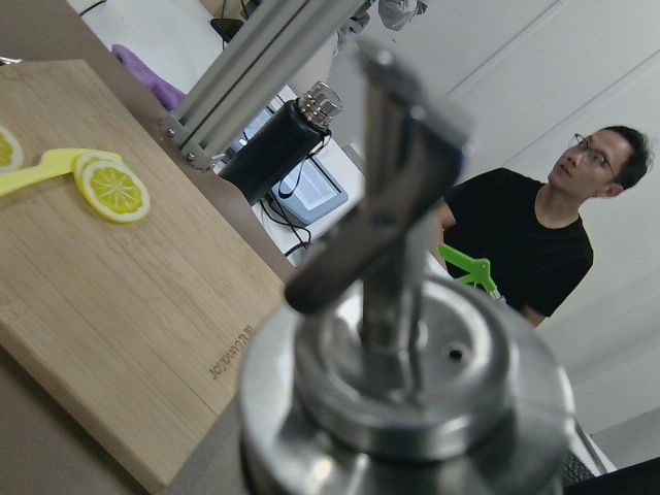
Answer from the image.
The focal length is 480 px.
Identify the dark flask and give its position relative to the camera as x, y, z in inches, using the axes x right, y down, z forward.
(-1.8, -6.0, 24.5)
